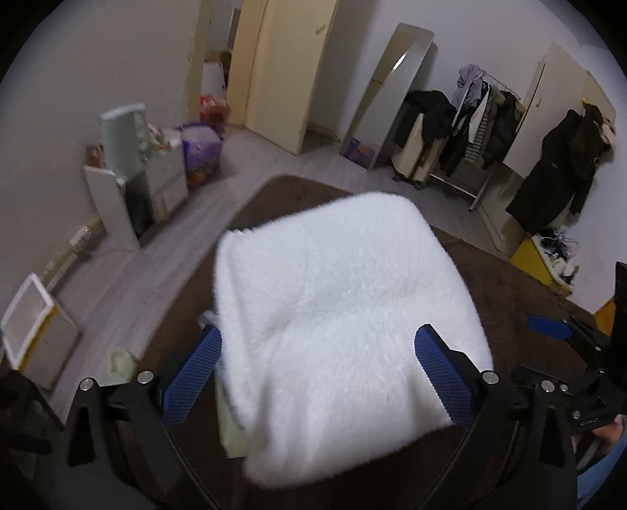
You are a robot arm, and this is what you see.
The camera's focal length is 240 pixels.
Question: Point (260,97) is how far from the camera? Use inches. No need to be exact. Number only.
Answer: 68

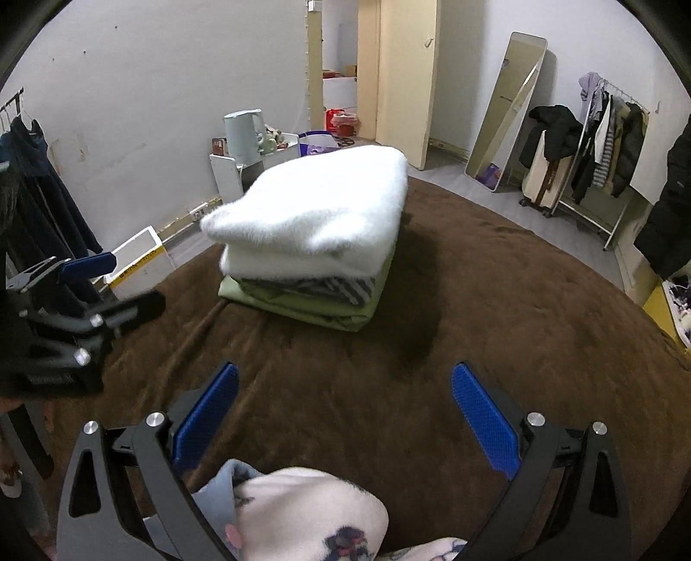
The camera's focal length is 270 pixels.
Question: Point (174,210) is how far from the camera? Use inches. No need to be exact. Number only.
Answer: 47

